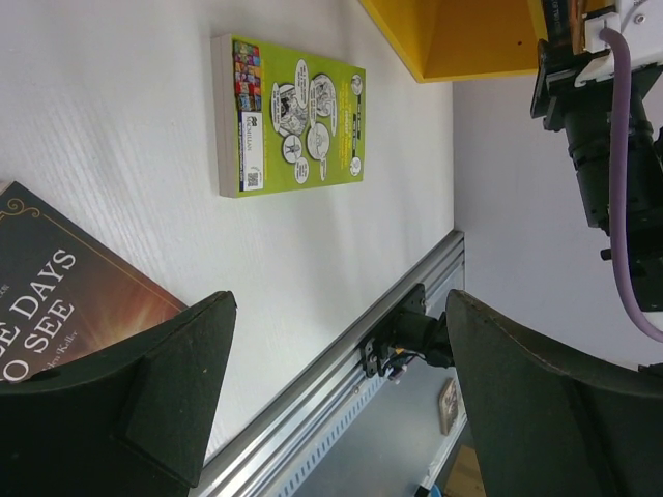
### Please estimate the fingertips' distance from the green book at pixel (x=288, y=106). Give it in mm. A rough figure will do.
281

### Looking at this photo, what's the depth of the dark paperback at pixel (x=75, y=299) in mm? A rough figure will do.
268

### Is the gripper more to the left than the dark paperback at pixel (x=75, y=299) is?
No

